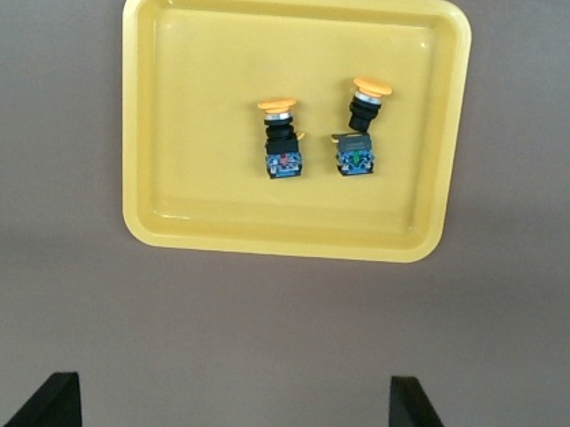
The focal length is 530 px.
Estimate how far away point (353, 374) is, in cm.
61.9
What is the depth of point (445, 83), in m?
0.520
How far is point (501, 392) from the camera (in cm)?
62.2
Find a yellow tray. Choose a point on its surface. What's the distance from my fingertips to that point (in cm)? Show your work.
Where the fingertips would meet: at (240, 389), depth ≈ 16.4 cm
Yellow tray: at (212, 49), depth ≈ 53.0 cm
Forward = object depth - fingertip depth = 53.0 - 16.4 = 36.6 cm
Right of the fingertips ≈ -5.2 cm
Down from the fingertips ≈ -20.9 cm
Total distance = sqrt(forward^2 + right^2 + down^2) = sqrt(36.6^2 + (-5.2)^2 + (-20.9)^2) = 42.5 cm
